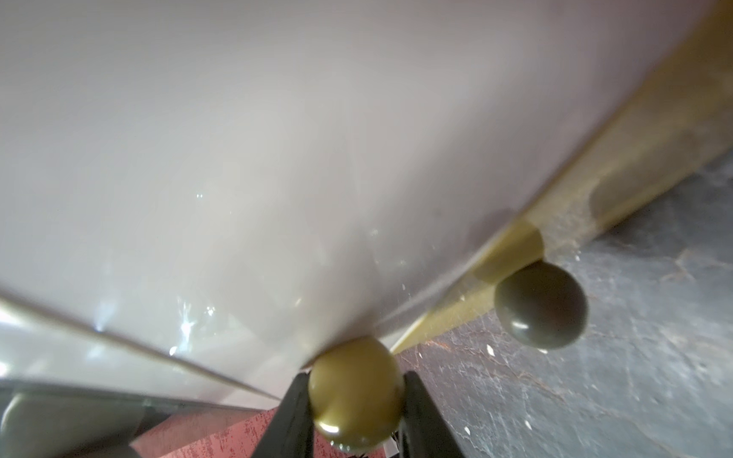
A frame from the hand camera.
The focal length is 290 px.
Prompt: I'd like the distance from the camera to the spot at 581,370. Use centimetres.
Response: Depth: 13.9 centimetres.

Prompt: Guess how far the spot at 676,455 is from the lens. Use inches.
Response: Depth: 4.4 inches.

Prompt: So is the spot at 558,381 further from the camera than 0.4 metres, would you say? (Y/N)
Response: N

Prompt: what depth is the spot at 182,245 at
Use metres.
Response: Approximately 0.038 metres.

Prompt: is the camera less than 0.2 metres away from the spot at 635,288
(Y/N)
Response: Y

